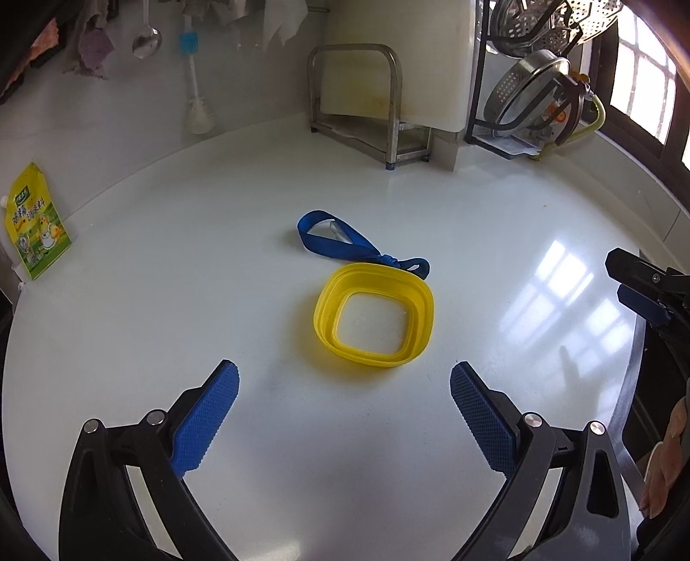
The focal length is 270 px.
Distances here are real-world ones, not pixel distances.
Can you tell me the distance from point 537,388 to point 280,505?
0.177 meters

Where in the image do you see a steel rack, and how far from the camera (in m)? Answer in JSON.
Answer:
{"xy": [358, 108], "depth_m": 0.310}

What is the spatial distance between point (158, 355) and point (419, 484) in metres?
0.190

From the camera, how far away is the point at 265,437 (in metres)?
0.126

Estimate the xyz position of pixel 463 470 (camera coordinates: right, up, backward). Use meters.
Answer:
(0.066, -0.101, -0.111)

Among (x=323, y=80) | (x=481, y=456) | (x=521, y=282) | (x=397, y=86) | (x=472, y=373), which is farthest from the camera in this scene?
(x=323, y=80)

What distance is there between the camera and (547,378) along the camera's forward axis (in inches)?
5.55

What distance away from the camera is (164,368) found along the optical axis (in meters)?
0.148

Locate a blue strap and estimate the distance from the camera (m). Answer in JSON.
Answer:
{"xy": [341, 242], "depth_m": 0.206}

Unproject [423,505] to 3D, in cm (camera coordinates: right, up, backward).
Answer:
(4.2, -11.5, -10.0)

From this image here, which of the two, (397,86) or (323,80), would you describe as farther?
(323,80)

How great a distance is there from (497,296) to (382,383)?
119mm

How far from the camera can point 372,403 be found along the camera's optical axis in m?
0.140

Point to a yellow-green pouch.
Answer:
(37, 222)

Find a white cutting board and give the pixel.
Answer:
(414,61)

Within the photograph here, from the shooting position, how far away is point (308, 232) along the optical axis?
235 millimetres

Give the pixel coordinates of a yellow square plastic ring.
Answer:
[374,316]

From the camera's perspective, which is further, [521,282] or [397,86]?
[397,86]

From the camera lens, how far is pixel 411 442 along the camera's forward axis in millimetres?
125

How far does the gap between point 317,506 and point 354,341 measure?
4.07 inches

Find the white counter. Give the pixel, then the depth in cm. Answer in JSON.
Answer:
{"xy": [173, 302], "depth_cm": 18.4}

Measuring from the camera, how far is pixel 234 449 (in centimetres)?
12.0

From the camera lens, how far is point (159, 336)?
164 millimetres
